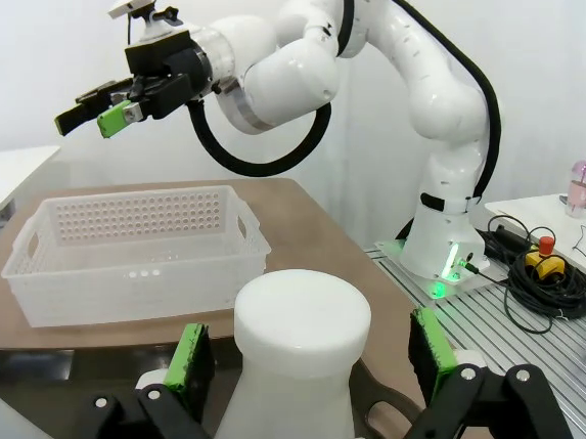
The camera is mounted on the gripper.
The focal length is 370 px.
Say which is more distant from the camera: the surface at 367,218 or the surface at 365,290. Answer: The surface at 367,218.
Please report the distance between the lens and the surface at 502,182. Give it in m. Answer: 1.75 m.
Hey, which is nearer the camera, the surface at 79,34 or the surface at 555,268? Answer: The surface at 555,268.
